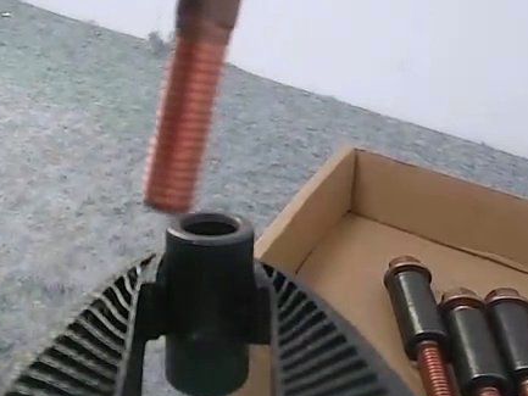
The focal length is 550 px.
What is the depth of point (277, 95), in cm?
46.8
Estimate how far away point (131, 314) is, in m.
0.104
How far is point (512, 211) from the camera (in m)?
0.269
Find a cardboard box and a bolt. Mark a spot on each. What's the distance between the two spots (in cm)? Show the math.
Cardboard box: pixel (371, 208), depth ≈ 30.5 cm
Bolt: pixel (406, 279), depth ≈ 23.9 cm
Offset in the image plane ≈ 2.4 cm
Depth offset = 30.5 − 23.9 = 6.6 cm
Straight-line distance = √(offset in the image plane² + depth offset²) = √(2.4² + 6.6²) = 7.0 cm
